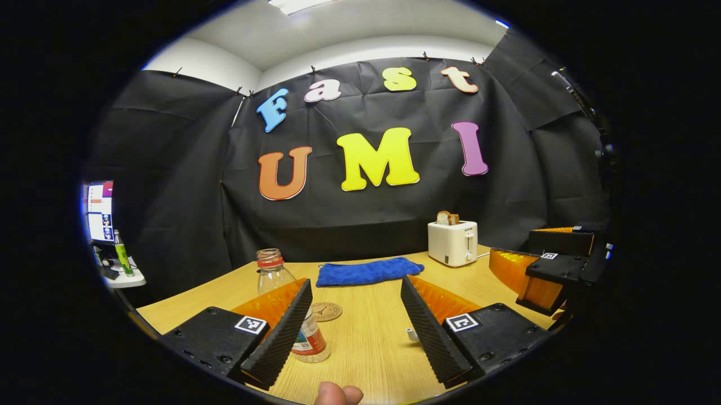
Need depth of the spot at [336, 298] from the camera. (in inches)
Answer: 14.8 inches
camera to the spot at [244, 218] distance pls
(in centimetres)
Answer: 71.3 centimetres
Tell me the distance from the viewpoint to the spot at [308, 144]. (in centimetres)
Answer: 75.3 centimetres
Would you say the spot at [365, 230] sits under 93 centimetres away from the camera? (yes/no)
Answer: Yes
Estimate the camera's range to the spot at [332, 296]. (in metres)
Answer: 0.389 metres
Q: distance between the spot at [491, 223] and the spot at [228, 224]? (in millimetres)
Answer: 1230 millimetres
